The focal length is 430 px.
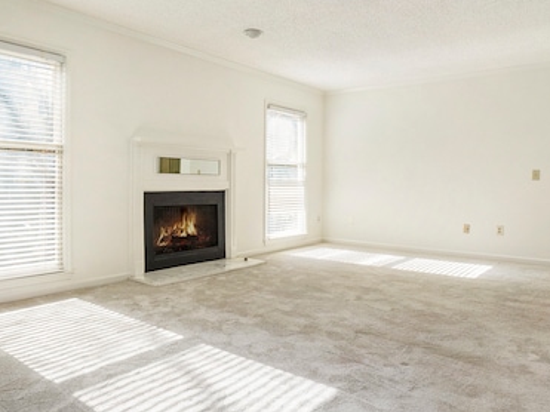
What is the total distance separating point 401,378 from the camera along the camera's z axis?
87.0 inches

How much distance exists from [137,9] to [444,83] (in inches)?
165

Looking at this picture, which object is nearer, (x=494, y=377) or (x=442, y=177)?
(x=494, y=377)

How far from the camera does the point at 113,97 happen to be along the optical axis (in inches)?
170

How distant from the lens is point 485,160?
562cm

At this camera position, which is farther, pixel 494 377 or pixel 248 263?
pixel 248 263

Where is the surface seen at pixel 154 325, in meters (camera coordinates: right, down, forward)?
(-0.83, 0.83, 3.09)

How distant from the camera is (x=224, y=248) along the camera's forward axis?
18.3ft

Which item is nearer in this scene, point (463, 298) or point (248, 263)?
point (463, 298)

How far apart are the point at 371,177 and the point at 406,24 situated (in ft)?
9.93

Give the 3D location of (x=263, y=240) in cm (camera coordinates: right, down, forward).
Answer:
(-15, 48, 616)

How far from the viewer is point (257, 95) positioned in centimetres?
588

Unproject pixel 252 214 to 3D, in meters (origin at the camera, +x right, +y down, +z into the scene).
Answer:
(-0.29, 0.10, 5.98)

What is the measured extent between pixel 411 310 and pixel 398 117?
3.79 meters

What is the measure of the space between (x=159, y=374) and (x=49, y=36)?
3.13 metres

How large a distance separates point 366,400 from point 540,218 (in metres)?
4.39

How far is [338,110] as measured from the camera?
7.02 metres

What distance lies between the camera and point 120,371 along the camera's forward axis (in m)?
2.35

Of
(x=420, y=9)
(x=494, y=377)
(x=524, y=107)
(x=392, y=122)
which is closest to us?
(x=494, y=377)

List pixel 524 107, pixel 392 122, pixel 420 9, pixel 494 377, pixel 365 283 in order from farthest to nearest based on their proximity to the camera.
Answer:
pixel 392 122 → pixel 524 107 → pixel 365 283 → pixel 420 9 → pixel 494 377

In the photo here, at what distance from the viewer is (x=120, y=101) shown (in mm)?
4379

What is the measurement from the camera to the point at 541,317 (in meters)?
3.16

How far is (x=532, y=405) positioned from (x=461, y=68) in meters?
4.68
